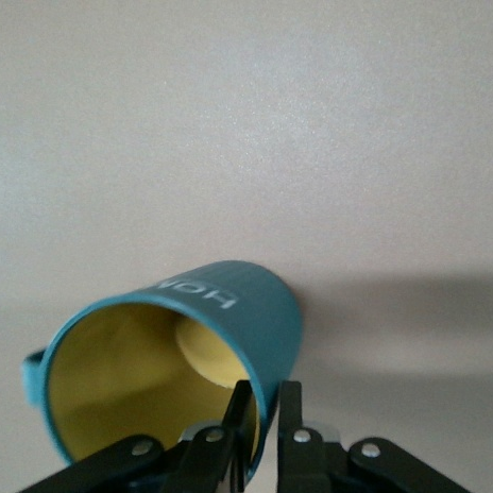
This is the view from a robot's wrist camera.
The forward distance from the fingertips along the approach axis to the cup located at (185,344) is 2.8 in.
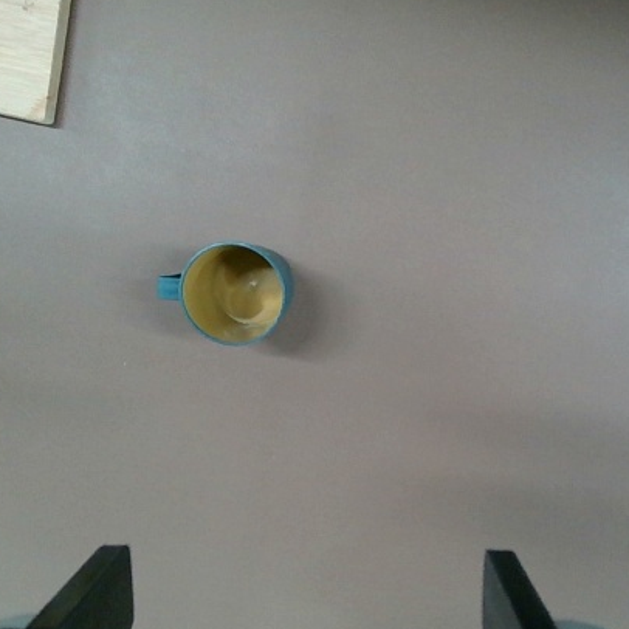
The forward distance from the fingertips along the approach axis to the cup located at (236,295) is 15.9 in.
